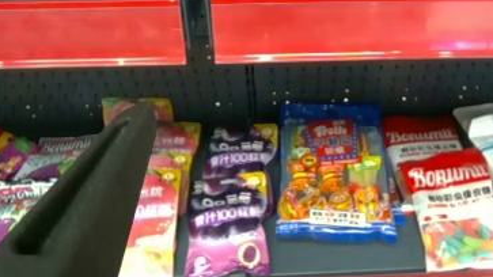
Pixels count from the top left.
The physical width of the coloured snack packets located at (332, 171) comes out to 15.4 centimeters.
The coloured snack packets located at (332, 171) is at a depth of 62.4 centimeters.
